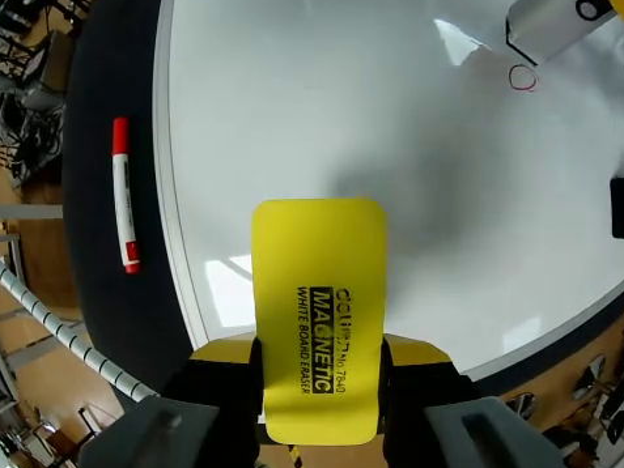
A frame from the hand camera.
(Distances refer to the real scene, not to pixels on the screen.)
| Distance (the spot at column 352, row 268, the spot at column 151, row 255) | 195 mm |
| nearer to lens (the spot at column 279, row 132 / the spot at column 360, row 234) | the spot at column 360, row 234 |
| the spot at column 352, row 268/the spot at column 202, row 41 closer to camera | the spot at column 352, row 268 |
